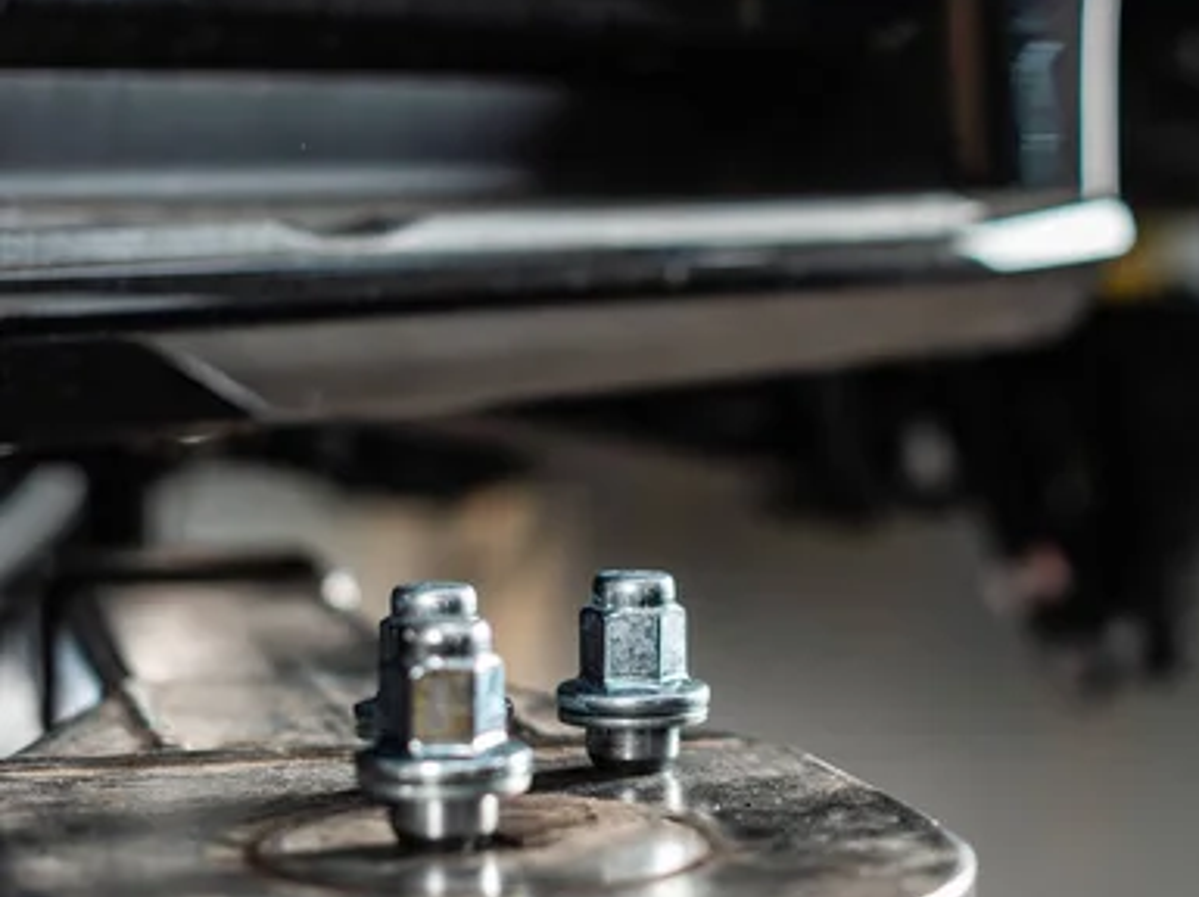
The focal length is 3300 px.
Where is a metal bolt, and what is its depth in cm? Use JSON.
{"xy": [440, 721], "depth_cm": 61.7}
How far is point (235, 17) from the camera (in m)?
0.844
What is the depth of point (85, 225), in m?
0.803
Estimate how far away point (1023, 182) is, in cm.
104.7
